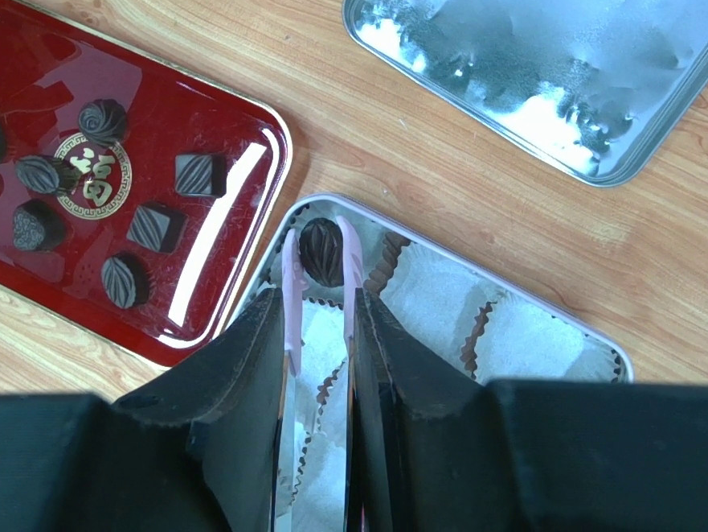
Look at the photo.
Prompt: How far ahead of the fingertips is the tray near column 18, row 63, measured along the gripper's pointing direction (m)?
Response: 0.212m.

Prompt: Give the along-axis distance from the fingertip plane to the round chocolate near column 103, row 114. (Unit: m)
Response: 0.169m from the fingertips.

Prompt: Looking at the gripper, is the round chocolate near column 103, row 114 off to its left or its right?
Response: Left, as far as I can tell.

Prompt: Give the horizontal offset in the image from the fingertips to the tray near column 18, row 63. (Unit: m)
Response: Roughly 0.190m to the left for the tray near column 18, row 63.

